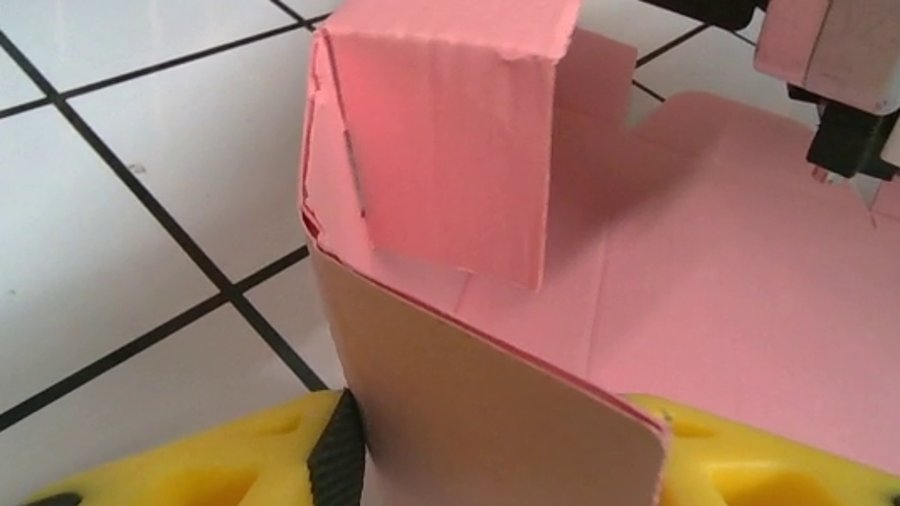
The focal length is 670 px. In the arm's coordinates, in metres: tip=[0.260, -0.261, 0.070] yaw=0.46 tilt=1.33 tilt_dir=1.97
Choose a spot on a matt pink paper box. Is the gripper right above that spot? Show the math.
Matt pink paper box: at (446, 111)
Where the gripper would land: below the picture
Gap right in the picture ~ -0.012 m
Gap up in the picture ~ 0.037 m
Picture right, in the arm's axes = (cos(yaw), sin(yaw)) = (cos(0.46), sin(0.46)) = (0.896, 0.444)
Picture up, in the arm's axes = (-sin(yaw), cos(yaw)) = (-0.444, 0.896)
Move = gap right * picture right + gap up * picture up = -0.012 * (0.896, 0.444) + 0.037 * (-0.444, 0.896) = (-0.027, 0.028) m
New position = tip + move = (0.260, -0.261) + (-0.027, 0.028) = (0.233, -0.233) m
Length of the move = sqrt((-0.027)**2 + 0.028**2) = 0.039 m
Lined up (within 0.02 m)? 0.039 >= 0.02, so no
